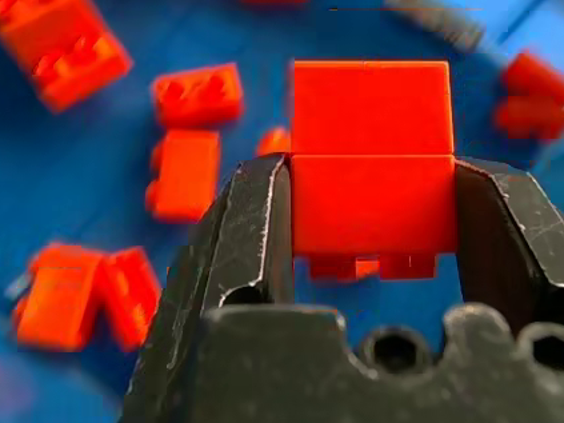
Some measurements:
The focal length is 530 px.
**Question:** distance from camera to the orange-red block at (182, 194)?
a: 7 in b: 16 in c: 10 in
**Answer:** a

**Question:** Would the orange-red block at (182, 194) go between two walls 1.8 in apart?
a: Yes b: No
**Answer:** a

